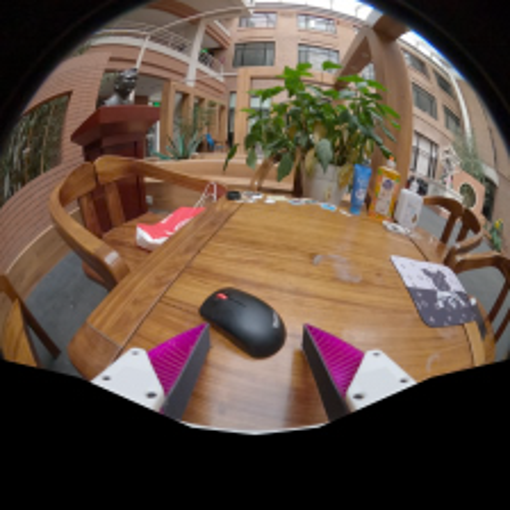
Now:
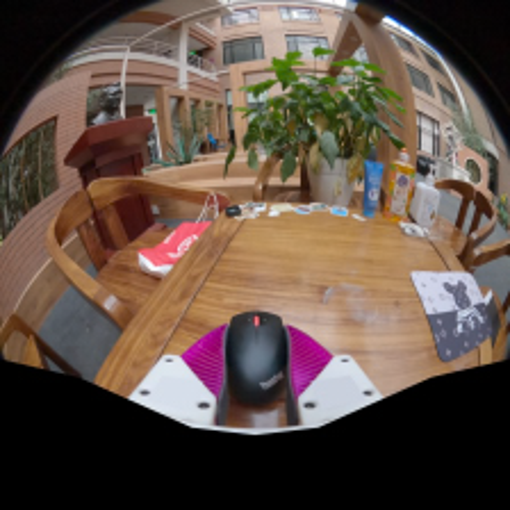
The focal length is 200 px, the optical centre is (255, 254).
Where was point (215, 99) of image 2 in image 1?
[218, 100]
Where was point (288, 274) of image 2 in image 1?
[282, 242]
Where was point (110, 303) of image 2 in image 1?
[111, 259]
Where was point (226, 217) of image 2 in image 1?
[227, 199]
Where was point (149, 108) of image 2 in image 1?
[153, 100]
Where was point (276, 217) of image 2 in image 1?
[272, 204]
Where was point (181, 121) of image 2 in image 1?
[182, 118]
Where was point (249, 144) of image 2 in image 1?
[250, 144]
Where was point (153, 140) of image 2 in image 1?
[152, 133]
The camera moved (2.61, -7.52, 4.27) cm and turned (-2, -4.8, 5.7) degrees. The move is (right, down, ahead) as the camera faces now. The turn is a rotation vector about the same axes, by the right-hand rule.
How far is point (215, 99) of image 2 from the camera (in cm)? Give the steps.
Match in image 1: (218, 100)
Lens distortion: too large to triangulate
Depth by eye ≈ 570.0 cm
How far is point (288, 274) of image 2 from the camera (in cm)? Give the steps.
Match in image 1: (282, 242)
Lens distortion: small
Without the rotation = (282, 242) rotated by (2, 4.8, -5.7) degrees = (298, 231)
Disparity in y = 231 − 274 = -43 px
Pixels from centre = 231 − 254 = -23 px
Depth = (focal length × move down − pixels from centre × move ahead) ÷ disparity = (200 × (-7.52) − (-23) × 4.27) ÷ (-43) = (-1504 − (-98.21)) ÷ (-43) = -1405.79 ÷ (-43) = 32.7 cm
